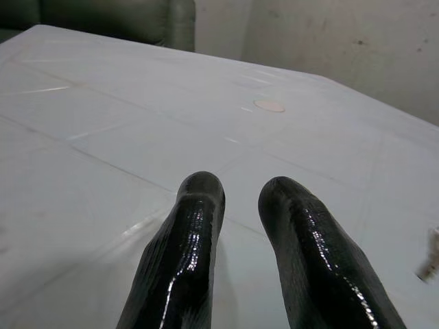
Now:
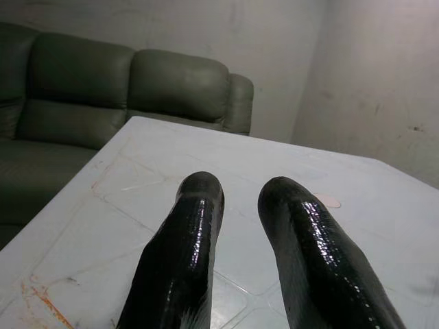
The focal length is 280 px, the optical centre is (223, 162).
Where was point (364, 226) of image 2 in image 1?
[308, 127]
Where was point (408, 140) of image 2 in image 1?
[352, 56]
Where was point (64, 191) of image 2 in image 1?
out of view
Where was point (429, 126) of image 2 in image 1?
[372, 39]
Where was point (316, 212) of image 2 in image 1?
on the gripper
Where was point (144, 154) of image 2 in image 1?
[50, 62]
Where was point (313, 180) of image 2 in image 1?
[257, 90]
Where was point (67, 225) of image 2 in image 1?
out of view
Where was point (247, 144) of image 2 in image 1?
[186, 58]
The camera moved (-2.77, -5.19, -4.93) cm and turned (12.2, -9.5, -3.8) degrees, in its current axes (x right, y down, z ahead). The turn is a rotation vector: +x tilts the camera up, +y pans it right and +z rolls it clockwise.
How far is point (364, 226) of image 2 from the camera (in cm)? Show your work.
Match in image 1: (308, 127)
Lens distortion: small
Without the rotation = (308, 127) rotated by (-12.2, 9.5, 3.8) degrees = (362, 194)
Parallax in y = 194 − 226 = -32 px
Pixels from centre = 194 − 162 = 32 px
Depth = (focal length × move down − pixels from centre × move ahead) / parallax = (280 × (-5.19) − 32 × (-4.93)) / (-32) = (-1453.2 − (-157.76)) / (-32) = -1295.44 / (-32) = 40.5 cm
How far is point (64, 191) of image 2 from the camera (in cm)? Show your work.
Match in image 1: out of view, so can't triangulate
Estimated depth ≈ 32.8 cm
